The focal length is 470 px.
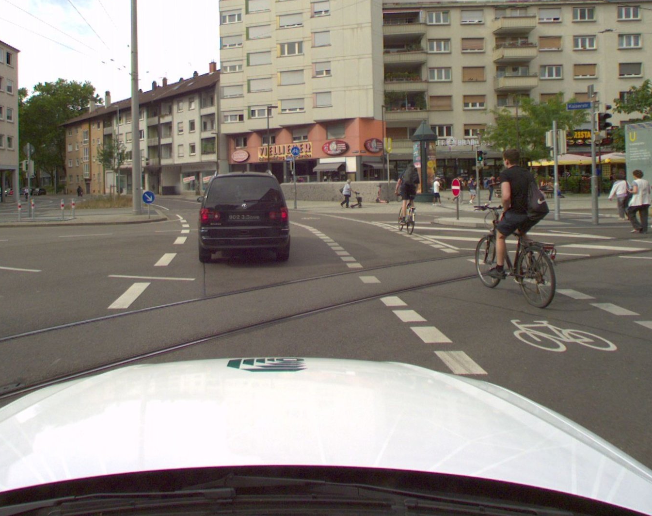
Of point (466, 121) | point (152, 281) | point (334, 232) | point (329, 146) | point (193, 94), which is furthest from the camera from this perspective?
point (193, 94)

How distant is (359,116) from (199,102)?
2221 cm

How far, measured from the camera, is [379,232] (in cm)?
1391

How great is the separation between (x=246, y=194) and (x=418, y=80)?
133ft

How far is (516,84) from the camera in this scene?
4479 centimetres

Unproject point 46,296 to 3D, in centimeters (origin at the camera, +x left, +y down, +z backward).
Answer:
(388, 55, -619)

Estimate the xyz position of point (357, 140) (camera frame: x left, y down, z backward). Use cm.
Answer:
(-266, -1034, -4173)

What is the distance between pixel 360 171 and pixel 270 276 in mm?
35427

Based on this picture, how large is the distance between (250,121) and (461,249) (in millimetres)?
40430

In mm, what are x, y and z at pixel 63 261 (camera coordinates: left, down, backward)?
(5183, 104, -8759)

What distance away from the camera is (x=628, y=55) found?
4731 cm

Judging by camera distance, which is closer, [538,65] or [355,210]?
[355,210]

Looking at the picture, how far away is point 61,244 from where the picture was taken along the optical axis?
10903mm

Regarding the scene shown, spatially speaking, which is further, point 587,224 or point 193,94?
point 193,94

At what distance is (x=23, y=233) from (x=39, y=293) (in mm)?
10437

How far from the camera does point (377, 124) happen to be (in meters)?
43.6

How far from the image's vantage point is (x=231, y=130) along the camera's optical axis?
1961 inches

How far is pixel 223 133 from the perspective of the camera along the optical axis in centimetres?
5041

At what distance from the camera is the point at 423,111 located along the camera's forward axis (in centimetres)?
4458

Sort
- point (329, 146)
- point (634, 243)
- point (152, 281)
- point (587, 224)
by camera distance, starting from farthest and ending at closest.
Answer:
point (329, 146) → point (587, 224) → point (634, 243) → point (152, 281)

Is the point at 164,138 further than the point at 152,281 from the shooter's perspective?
Yes

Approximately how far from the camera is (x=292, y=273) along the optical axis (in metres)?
8.00

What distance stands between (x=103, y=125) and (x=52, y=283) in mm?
72185
